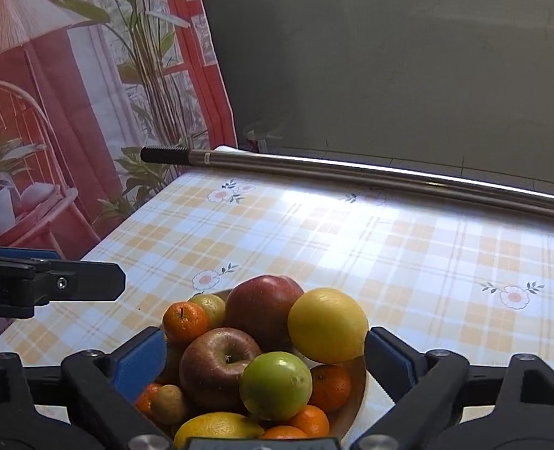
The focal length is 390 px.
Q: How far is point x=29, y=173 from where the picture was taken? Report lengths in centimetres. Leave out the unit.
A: 71.2
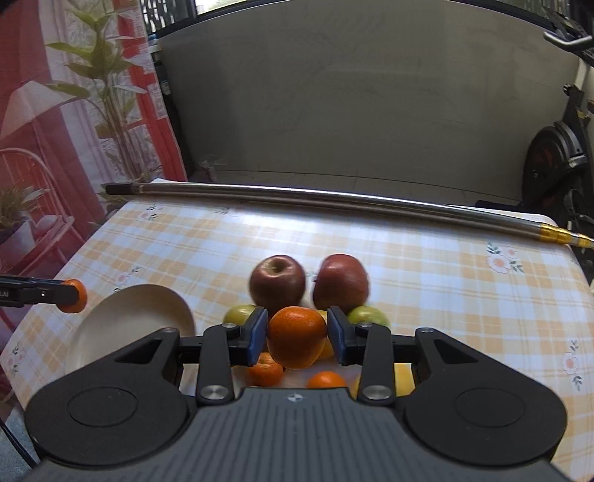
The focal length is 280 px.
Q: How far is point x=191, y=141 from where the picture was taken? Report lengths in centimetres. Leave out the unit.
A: 162.8
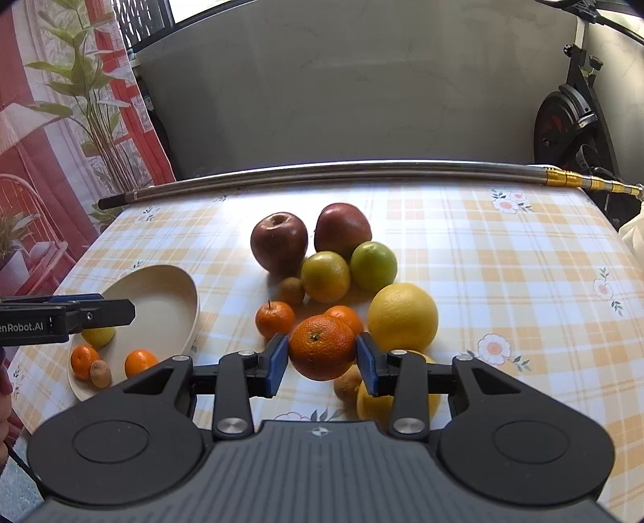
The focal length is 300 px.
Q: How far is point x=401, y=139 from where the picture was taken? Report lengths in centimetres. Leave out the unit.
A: 131.1
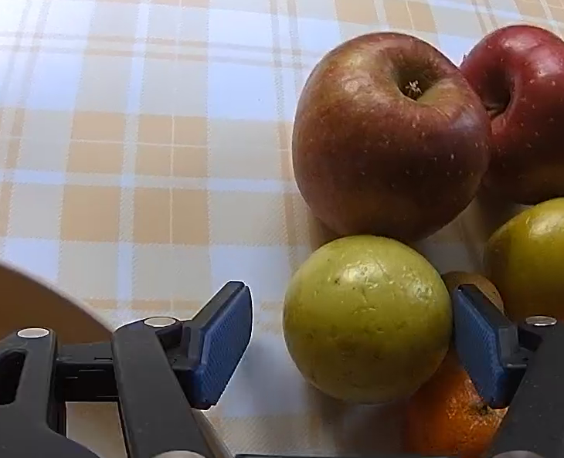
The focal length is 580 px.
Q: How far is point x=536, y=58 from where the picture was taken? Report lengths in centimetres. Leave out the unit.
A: 17.8
